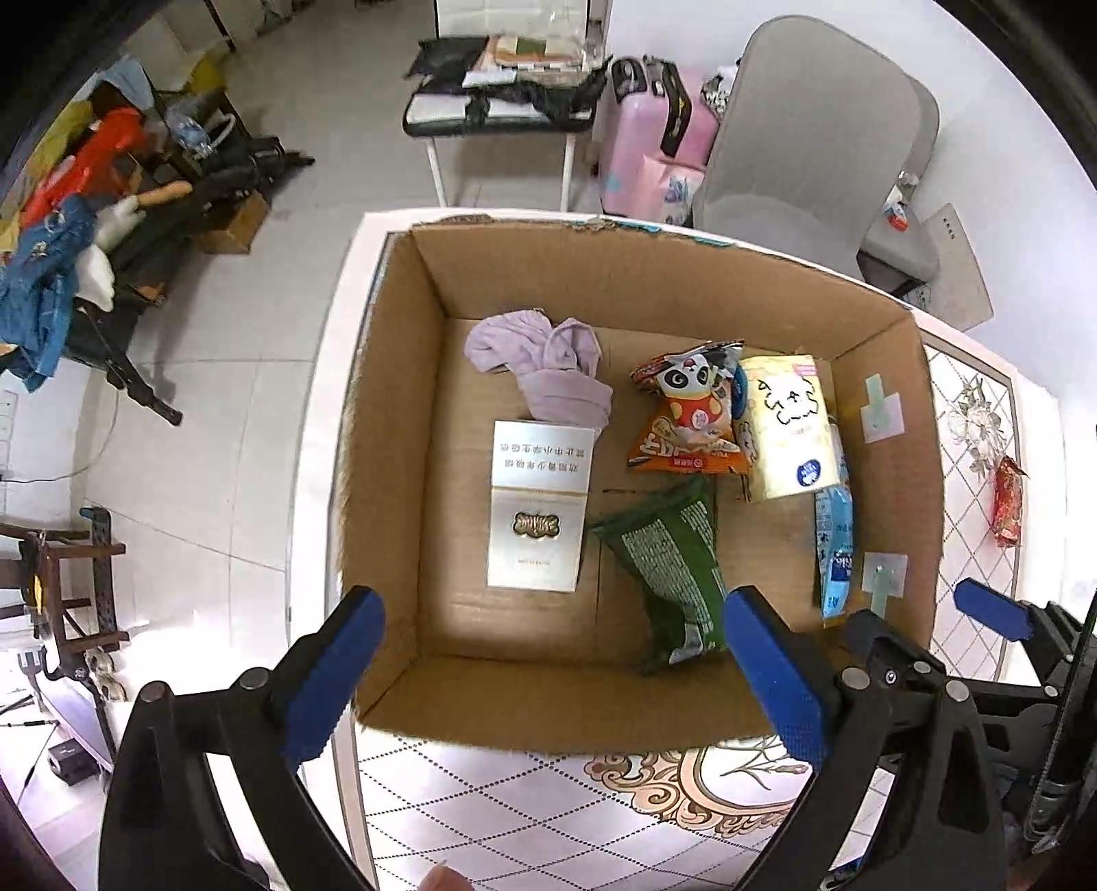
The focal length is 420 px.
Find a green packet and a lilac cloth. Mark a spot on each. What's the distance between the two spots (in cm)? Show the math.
Green packet: pixel (672, 563), depth ≈ 24.1 cm
Lilac cloth: pixel (542, 364), depth ≈ 24.9 cm
Offset in the image plane ≈ 14.3 cm
Depth offset = 24.9 - 24.1 = 0.8 cm
Total distance = √(offset in the image plane² + depth offset²) = √(14.3² + 0.8²) = 14.3 cm
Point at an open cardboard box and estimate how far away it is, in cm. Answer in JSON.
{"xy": [391, 439], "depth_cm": 22.1}
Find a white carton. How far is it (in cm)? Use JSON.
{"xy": [542, 508], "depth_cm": 24.8}
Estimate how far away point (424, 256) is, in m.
0.219
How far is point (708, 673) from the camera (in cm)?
24.5
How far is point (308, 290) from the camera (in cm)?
109.3
